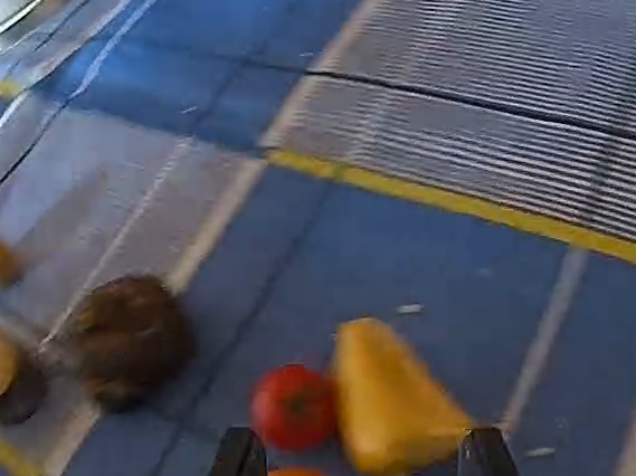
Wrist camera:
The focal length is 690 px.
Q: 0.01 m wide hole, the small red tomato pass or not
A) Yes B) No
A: B)
